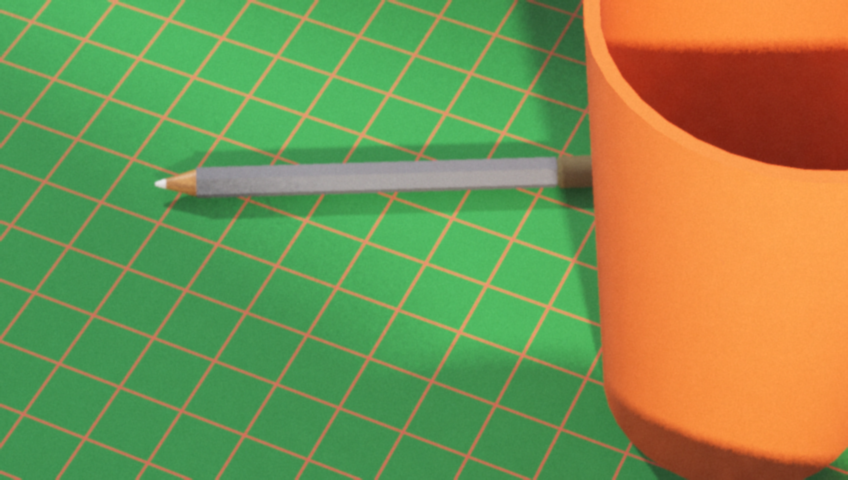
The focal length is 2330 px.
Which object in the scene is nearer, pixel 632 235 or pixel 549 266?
pixel 632 235

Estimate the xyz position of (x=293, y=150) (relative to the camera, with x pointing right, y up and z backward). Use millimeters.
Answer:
(-32, 22, -562)

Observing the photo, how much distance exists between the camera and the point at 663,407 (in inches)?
19.06

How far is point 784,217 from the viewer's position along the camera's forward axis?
41.7cm

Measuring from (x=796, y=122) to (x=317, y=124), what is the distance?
4.99 inches

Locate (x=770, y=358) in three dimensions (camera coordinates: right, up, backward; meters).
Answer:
(0.068, -0.023, -0.456)

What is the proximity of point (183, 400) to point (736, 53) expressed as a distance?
0.465ft

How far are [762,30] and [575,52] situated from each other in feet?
0.353

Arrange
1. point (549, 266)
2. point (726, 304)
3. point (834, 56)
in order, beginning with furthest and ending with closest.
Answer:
point (549, 266) > point (834, 56) > point (726, 304)

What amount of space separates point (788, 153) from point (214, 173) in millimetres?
135

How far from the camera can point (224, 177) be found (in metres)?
0.546

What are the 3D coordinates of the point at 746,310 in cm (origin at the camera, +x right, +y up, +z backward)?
(6.1, -1.3, -44.3)

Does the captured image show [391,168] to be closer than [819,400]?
No

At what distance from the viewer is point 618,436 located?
0.508m

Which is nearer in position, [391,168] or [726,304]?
[726,304]

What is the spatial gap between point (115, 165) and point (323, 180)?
0.051 m

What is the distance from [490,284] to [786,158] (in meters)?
0.076

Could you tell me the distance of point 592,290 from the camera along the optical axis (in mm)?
535

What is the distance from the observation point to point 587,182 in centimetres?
55.2

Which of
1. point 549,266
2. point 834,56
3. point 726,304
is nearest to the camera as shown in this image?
point 726,304

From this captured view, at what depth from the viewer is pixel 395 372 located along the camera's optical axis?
0.518m

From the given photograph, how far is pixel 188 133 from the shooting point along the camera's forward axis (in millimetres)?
565

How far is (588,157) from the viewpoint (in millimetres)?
553
